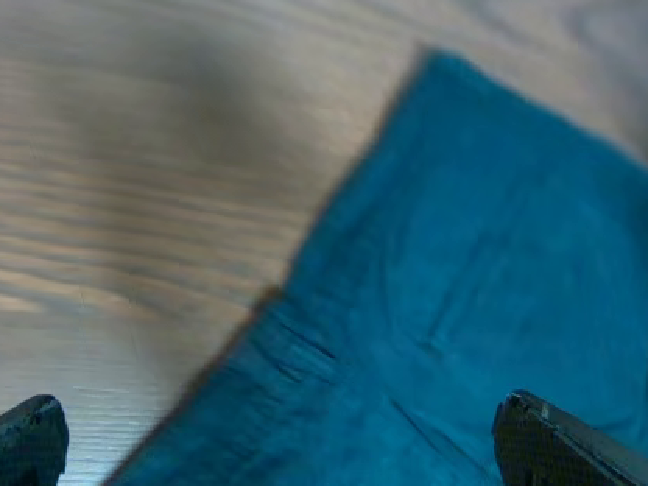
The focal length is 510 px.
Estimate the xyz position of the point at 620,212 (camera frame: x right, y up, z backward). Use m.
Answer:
(0.215, 0.022, -0.384)

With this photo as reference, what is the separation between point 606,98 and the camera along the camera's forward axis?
407 millimetres

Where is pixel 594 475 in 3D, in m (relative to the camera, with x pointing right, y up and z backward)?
(0.036, -0.031, -0.070)

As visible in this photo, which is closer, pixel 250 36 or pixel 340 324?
pixel 340 324

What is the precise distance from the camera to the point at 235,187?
0.303m

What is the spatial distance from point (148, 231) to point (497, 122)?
253 mm

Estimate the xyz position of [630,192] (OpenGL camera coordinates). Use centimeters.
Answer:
(22.6, 3.8, -39.2)

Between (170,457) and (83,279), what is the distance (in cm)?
10.5

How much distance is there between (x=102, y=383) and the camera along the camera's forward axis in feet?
0.839

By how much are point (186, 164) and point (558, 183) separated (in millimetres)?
261

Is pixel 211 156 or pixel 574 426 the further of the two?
pixel 211 156

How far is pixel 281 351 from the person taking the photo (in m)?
0.288

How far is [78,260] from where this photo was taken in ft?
0.873

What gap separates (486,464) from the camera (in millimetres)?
309

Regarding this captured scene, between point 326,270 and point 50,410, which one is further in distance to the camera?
point 326,270

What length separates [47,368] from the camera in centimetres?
25.0

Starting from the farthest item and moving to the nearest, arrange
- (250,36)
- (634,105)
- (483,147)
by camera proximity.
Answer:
(634,105), (483,147), (250,36)

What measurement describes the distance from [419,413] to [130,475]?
0.165 metres

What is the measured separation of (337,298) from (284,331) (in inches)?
1.50

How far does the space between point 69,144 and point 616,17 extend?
43.3 centimetres

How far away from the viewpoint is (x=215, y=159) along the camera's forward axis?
0.303 metres

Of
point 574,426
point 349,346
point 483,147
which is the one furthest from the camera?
point 483,147

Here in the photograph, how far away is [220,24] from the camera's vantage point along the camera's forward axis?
32.5 cm
